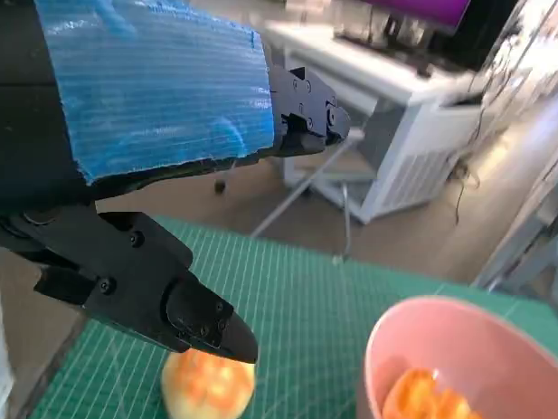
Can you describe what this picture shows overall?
A black robotic gripper with blue tape on it reaches over a green surface marked with a grid. Below it are a round yellow and orange item and a pink container with something orange inside. A white desk and cables can be seen in the background.
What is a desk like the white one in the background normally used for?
It is normally used as a surface for working, often with a computer.
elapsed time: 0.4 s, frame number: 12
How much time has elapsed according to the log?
The log gives an elapsed time of 0.4 s.
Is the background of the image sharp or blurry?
The background is rather blurry.
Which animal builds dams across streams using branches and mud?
Beavers build dams out of branches and mud.
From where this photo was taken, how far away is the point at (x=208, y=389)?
259mm
